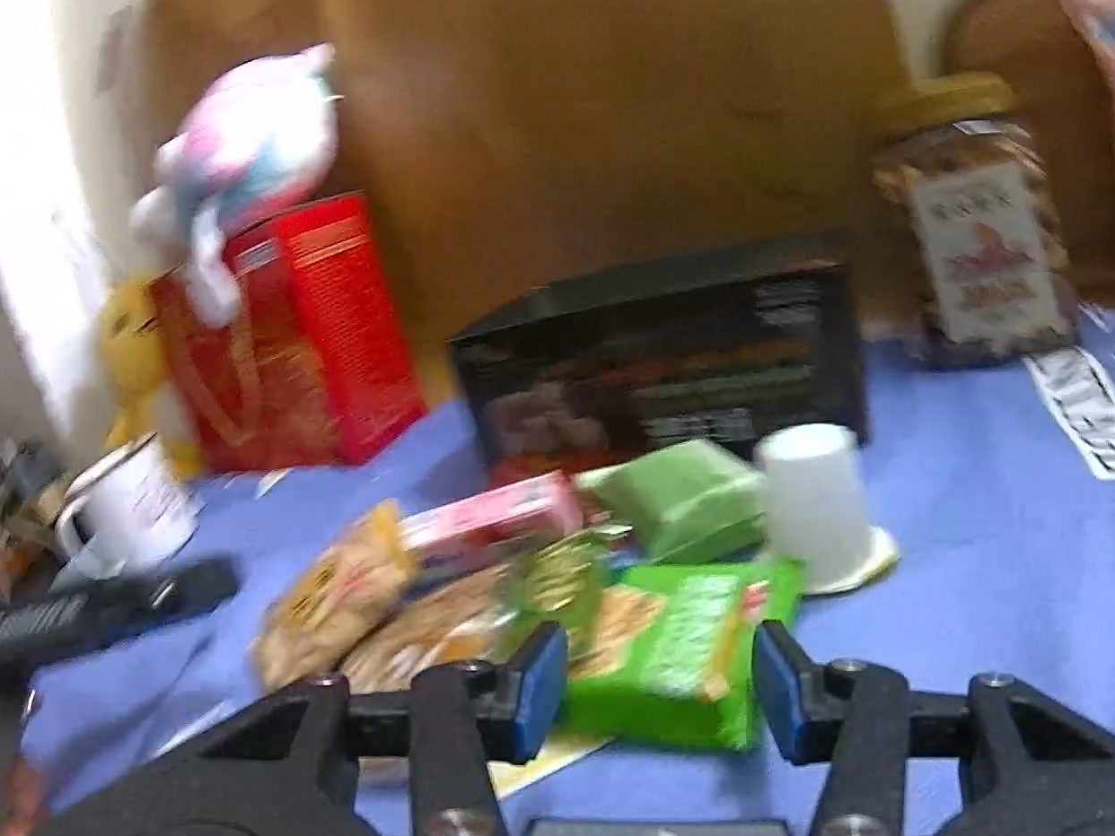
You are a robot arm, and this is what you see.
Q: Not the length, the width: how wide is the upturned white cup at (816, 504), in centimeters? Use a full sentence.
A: The physical width of the upturned white cup at (816, 504) comes out to 3.3 centimeters.
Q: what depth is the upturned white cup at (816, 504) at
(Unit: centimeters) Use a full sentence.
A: Relative to the camera, the upturned white cup at (816, 504) sits at a depth of 20.8 centimeters.
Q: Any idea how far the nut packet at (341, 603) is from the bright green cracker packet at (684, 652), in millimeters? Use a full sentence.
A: As the crow flies, the nut packet at (341, 603) to the bright green cracker packet at (684, 652) is 146 millimeters.
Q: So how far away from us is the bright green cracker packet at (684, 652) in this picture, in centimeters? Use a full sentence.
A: Along the camera's viewing axis, the bright green cracker packet at (684, 652) is 17.6 centimeters out.
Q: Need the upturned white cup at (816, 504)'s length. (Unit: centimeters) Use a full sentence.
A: At full length, the upturned white cup at (816, 504) measures close to 5.6 centimeters.
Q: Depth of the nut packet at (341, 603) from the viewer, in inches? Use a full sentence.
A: The nut packet at (341, 603) appears at a camera distance of 9.4 inches.
